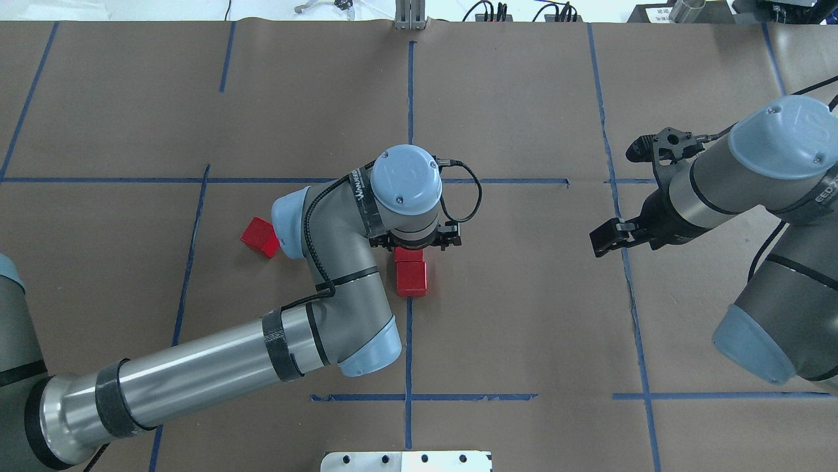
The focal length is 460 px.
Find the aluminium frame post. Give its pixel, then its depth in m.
(410, 14), 0.993 m
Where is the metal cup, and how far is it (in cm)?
(683, 11), 107.7 cm
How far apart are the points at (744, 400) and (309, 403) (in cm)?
72.0
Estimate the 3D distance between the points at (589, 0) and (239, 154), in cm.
97.2
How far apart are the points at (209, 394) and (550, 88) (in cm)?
85.6
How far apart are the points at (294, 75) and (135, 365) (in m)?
0.70
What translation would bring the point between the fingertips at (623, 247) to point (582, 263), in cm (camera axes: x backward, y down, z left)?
-14.8, 3.4, 0.9
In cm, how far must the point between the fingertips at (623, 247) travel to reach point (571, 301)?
16.3
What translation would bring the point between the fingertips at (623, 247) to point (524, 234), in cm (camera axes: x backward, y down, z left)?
-16.5, -2.0, 11.3
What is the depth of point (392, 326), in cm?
52.5
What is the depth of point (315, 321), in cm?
49.8
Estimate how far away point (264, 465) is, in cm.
71.5
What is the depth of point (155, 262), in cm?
83.1
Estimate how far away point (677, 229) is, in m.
0.54
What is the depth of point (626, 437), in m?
0.74
